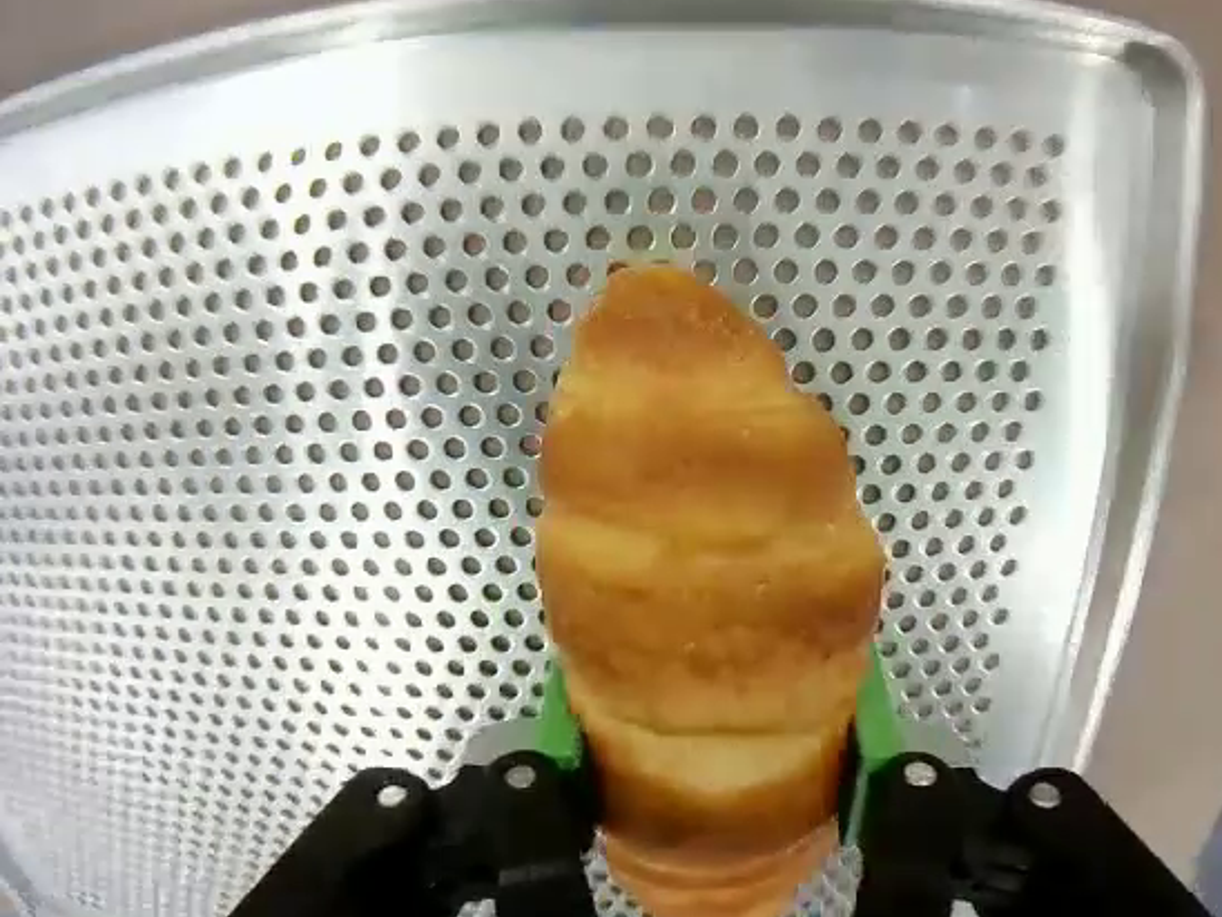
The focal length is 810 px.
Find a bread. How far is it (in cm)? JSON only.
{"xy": [710, 556], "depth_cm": 10.6}
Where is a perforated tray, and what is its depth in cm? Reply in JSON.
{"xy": [308, 244], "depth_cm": 14.8}
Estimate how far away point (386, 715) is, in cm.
18.8
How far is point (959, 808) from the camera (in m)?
0.090
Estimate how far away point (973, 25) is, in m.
0.139
